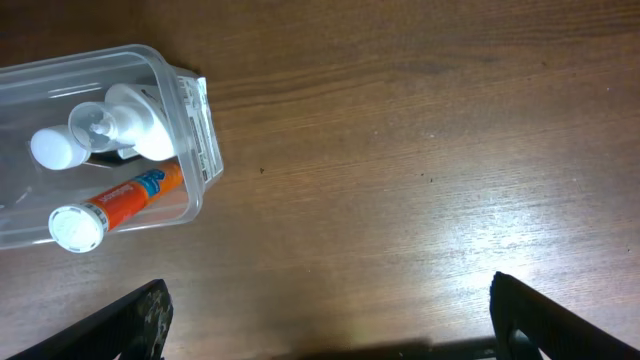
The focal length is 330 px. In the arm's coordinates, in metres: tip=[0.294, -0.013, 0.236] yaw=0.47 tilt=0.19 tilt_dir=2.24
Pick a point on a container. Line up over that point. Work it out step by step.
Container: at (45, 104)
Going straight down, the gripper lands at: (327, 156)
Offset right in the image ≈ -0.293 m
Offset up in the image ≈ 0.050 m
Image right, in the arm's axes = (cos(yaw), sin(yaw)) = (cos(0.47), sin(0.47)) = (0.892, 0.453)
Image up, in the arm's axes = (-sin(yaw), cos(yaw)) = (-0.453, 0.892)
Move = offset right × image right + offset up × image up = -0.293 × (0.892, 0.453) + 0.050 × (-0.453, 0.892) = (-0.284, -0.088) m
New position = tip + move = (0.294, -0.013) + (-0.284, -0.088) = (0.010, -0.101) m
Distance to move = √((-0.284)² + (-0.088)²) = 0.297 m
Already lined up (within 0.02 m)? 0.297 ≥ 0.02, so no
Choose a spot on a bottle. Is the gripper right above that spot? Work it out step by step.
Bottle: at (118, 124)
Going straight down, the gripper lands at: (327, 156)
Offset right in the image ≈ -0.131 m
Offset up in the image ≈ 0.041 m
Image right, in the arm's axes = (cos(yaw), sin(yaw)) = (cos(0.47), sin(0.47)) = (0.892, 0.453)
Image up, in the arm's axes = (-sin(yaw), cos(yaw)) = (-0.453, 0.892)
Move = offset right × image right + offset up × image up = -0.131 × (0.892, 0.453) + 0.041 × (-0.453, 0.892) = (-0.135, -0.023) m
New position = tip + move = (0.294, -0.013) + (-0.135, -0.023) = (0.159, -0.036) m
Distance to move = √((-0.135)² + (-0.023)²) = 0.137 m
Lined up (within 0.02 m)? 0.137 ≥ 0.02, so no
